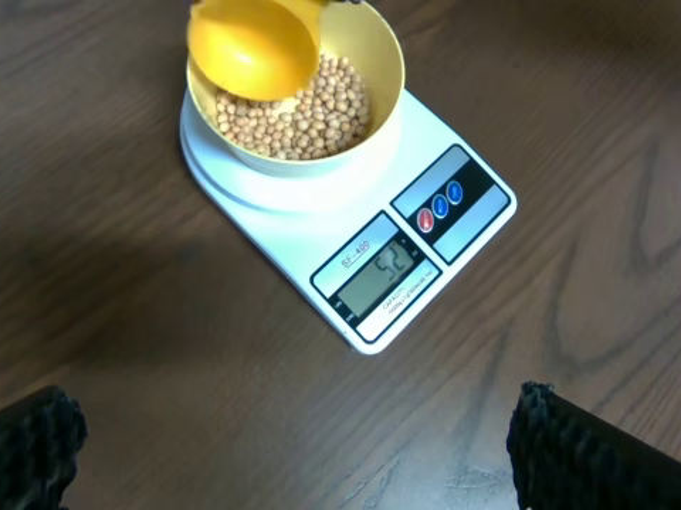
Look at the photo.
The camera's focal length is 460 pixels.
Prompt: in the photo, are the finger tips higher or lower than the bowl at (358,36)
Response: The finger tips are lower in the photo.

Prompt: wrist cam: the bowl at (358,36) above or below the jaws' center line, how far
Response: 6.9 centimeters up.

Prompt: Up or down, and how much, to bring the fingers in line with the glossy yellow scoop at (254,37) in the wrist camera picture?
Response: Should be 6.9 centimeters up.

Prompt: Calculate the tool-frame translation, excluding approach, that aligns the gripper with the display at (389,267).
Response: It's 5.6 centimeters to the right and 6.1 centimeters down.

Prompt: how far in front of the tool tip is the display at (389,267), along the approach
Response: Approximately 18.3 centimeters.

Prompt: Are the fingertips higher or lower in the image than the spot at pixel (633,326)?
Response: The fingertips are lower in the image.

